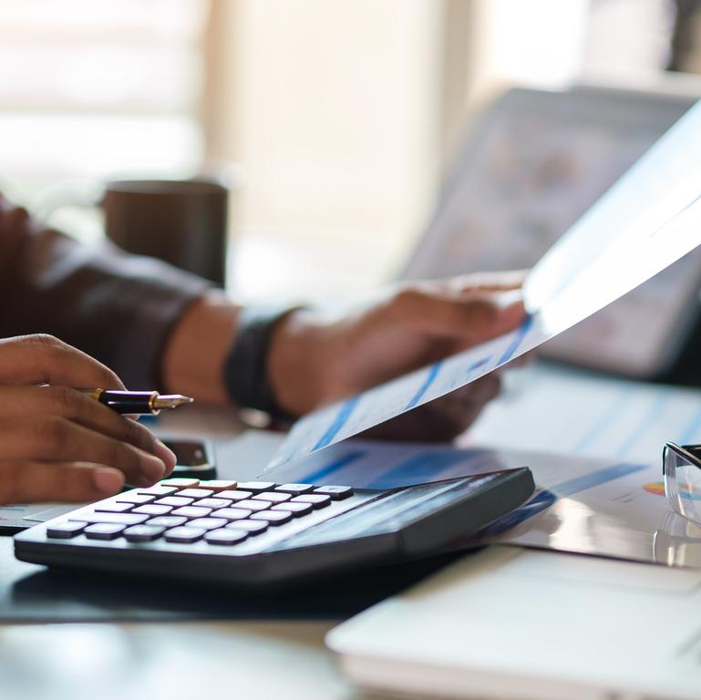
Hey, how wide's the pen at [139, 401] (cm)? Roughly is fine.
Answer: approx. 1 centimeter
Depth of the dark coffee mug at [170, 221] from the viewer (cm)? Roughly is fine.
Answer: approx. 108 centimeters
